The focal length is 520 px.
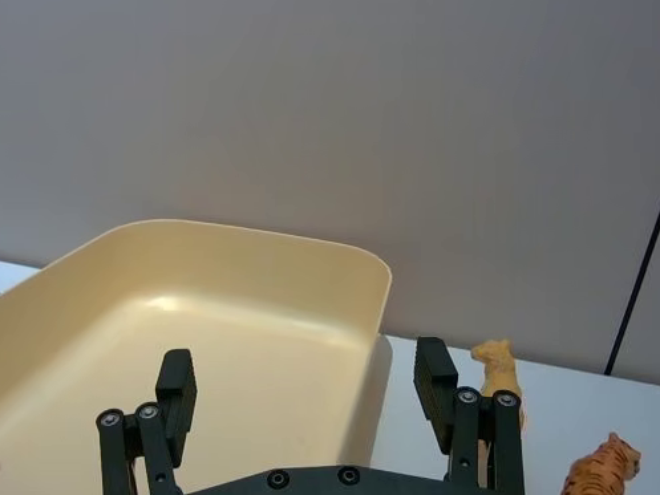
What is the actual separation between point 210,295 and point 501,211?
0.262m

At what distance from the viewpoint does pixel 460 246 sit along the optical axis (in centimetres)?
43.5

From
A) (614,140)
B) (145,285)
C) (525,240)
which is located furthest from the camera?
(145,285)

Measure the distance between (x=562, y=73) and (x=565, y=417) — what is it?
25.2 centimetres

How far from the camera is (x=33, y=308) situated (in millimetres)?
372

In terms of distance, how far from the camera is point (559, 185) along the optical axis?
0.401 meters

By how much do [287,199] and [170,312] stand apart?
0.499 ft

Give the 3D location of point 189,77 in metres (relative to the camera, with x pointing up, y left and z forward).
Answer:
(0.140, 0.116, 0.422)

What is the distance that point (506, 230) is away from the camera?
423 millimetres

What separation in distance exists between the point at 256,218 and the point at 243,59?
0.442 ft

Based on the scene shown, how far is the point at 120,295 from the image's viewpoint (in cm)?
46.1

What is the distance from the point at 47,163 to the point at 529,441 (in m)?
0.478

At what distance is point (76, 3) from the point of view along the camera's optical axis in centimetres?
41.3

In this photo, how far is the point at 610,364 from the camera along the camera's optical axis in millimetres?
448

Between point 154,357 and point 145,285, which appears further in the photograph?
point 145,285

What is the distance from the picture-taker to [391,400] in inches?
15.83

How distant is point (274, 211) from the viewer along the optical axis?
1.498 feet

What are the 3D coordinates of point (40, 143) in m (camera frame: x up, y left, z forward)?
(0.098, 0.273, 0.473)

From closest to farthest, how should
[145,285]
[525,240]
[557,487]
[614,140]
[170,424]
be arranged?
[170,424], [557,487], [614,140], [525,240], [145,285]

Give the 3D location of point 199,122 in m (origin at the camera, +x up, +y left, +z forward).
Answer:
(0.106, 0.111, 0.436)

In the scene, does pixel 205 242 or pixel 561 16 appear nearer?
pixel 561 16

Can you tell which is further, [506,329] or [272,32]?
[506,329]

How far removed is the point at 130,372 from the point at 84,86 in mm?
250
